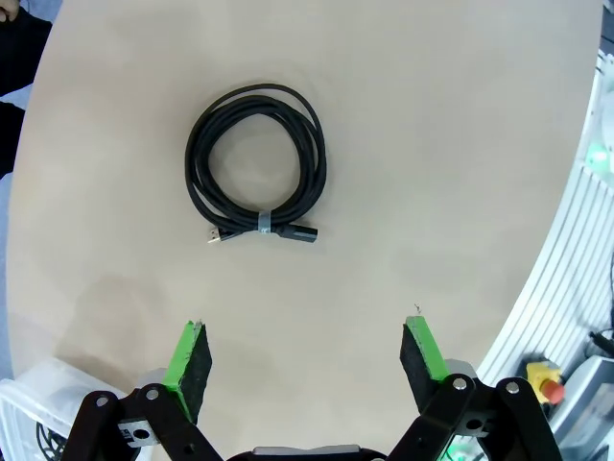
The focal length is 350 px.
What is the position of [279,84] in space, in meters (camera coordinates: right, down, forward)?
(-0.022, -0.129, 0.277)

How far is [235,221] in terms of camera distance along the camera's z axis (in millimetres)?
296

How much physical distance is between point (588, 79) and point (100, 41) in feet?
1.800

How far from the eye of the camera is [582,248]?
50.3 centimetres

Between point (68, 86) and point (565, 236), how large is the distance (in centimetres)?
74.9

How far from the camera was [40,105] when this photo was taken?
0.275m

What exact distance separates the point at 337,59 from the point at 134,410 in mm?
299

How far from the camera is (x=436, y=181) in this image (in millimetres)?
315

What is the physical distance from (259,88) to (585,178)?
1.861 feet

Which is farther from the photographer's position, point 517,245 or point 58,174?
point 517,245

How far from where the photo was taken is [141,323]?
0.340 metres

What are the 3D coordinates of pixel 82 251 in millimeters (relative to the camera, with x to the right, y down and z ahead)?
(-236, 15, 317)

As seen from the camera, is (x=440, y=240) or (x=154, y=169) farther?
(x=440, y=240)

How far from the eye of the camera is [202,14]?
26.6cm

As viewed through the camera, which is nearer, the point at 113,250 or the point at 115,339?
the point at 113,250

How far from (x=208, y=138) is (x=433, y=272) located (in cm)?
25.0

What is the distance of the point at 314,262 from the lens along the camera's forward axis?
0.330 meters

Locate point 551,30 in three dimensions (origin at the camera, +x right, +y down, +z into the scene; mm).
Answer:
(281, -236, 275)

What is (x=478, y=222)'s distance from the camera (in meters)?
0.327

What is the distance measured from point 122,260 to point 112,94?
6.55 inches

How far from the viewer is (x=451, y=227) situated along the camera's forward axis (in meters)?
0.327
